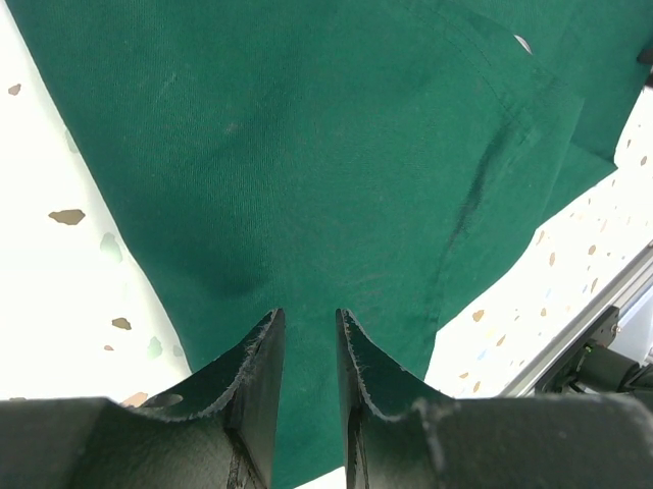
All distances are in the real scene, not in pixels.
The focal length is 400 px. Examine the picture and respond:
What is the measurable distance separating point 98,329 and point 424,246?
18.7 cm

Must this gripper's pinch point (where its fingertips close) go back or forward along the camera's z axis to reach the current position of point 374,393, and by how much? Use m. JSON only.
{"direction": "back", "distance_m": 0.074}

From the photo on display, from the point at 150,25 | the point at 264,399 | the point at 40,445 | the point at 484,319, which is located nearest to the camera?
the point at 40,445

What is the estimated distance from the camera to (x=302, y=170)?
0.19m

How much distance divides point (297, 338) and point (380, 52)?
0.503ft

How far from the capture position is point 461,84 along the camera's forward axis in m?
0.24

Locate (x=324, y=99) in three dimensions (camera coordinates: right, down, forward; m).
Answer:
(-0.004, -0.072, 0.191)

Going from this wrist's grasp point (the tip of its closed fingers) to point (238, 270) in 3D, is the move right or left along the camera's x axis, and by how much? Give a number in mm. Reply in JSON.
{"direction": "left", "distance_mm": 35}

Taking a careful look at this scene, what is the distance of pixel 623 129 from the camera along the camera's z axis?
17.67 inches

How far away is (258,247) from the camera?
7.18 inches

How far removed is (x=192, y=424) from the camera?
0.05m

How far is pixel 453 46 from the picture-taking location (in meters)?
0.23

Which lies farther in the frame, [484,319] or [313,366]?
[484,319]

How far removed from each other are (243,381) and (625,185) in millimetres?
583

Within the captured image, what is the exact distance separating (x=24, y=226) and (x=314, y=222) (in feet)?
0.41

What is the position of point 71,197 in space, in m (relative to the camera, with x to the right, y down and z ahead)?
(-0.115, -0.022, 0.173)

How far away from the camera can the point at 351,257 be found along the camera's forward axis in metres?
0.22

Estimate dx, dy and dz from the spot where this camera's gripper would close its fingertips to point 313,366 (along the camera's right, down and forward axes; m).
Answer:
(-0.002, 0.036, 0.054)

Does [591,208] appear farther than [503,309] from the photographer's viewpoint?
Yes

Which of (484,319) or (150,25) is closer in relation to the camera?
(150,25)

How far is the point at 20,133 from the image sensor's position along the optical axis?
0.16 meters

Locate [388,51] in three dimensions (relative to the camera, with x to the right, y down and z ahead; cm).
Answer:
(2.9, -10.4, 20.9)

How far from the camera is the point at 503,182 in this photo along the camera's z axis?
273 mm

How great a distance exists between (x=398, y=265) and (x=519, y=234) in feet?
0.41

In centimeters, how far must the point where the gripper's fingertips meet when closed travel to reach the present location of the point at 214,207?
6.3

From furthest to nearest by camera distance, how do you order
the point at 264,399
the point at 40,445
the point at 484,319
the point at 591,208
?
the point at 591,208 → the point at 484,319 → the point at 264,399 → the point at 40,445

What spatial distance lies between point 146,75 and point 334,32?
0.09 metres
